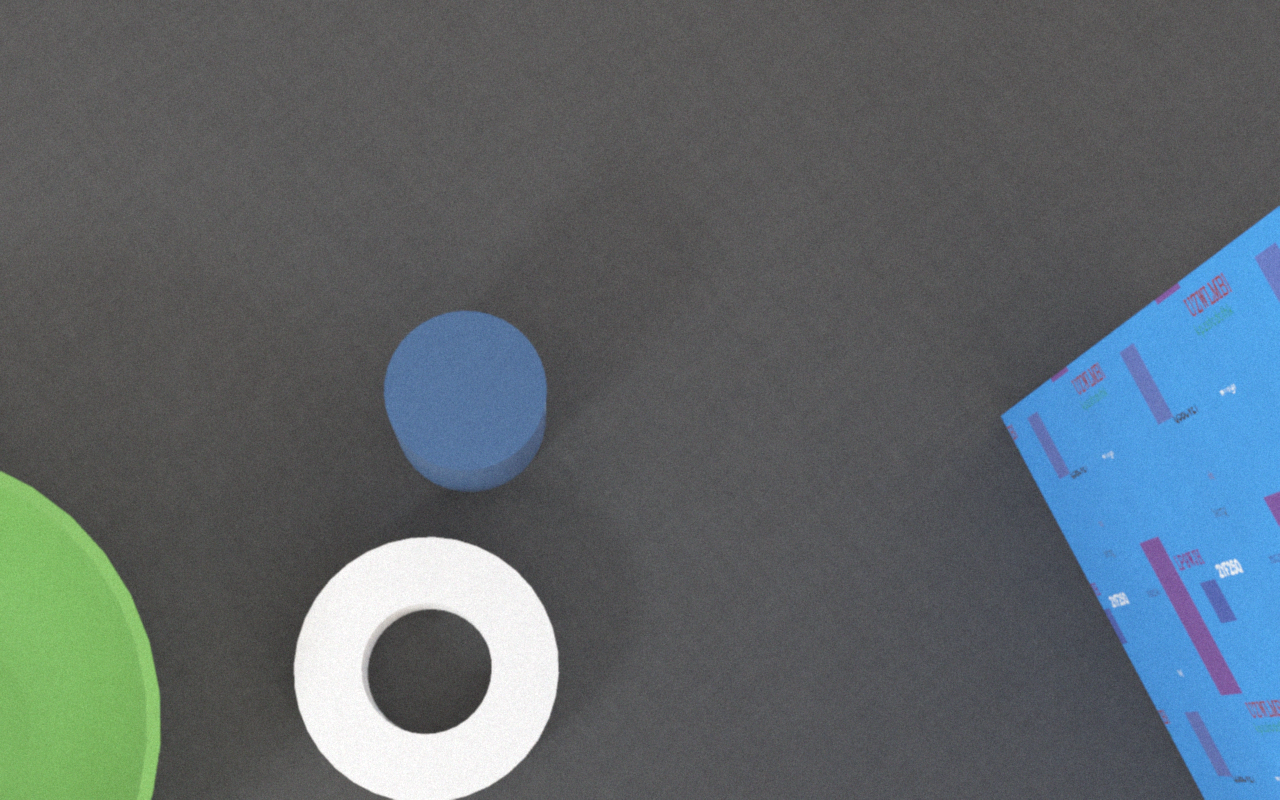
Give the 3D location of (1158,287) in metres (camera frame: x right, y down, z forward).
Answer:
(0.139, -0.030, 0.541)

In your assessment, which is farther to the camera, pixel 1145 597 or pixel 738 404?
pixel 738 404

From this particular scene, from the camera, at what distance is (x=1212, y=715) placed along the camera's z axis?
0.48 m

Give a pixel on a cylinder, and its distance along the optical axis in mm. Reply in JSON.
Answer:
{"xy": [467, 400], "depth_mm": 487}

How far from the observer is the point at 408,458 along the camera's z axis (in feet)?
1.70

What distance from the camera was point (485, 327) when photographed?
490 mm

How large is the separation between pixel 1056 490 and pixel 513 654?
144mm

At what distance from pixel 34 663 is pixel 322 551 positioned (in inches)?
2.99

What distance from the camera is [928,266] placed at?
539mm

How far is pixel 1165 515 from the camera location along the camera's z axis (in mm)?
449

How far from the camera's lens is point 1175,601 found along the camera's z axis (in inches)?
18.47

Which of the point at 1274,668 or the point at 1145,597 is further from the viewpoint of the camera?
the point at 1145,597

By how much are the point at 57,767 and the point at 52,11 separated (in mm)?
199

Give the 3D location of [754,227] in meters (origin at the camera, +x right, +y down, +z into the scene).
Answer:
(0.031, -0.046, 0.538)

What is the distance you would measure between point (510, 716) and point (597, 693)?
30 mm

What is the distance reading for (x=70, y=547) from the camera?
18.80 inches

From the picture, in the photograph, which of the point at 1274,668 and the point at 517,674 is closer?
the point at 1274,668

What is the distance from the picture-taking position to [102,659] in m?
0.49
